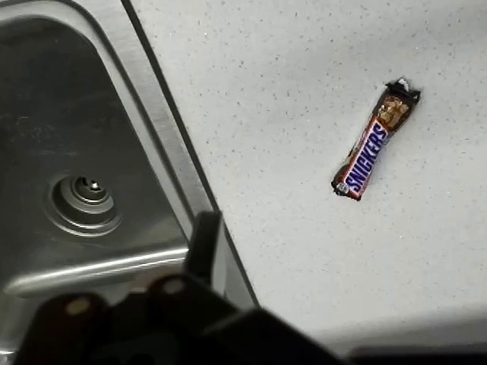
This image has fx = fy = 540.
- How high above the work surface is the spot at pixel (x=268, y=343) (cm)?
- Its height is 40.0 cm.
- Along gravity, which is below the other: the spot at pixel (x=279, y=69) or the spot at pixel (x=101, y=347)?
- The spot at pixel (x=279, y=69) is lower.
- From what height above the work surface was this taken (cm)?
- It's 45.6 cm up.
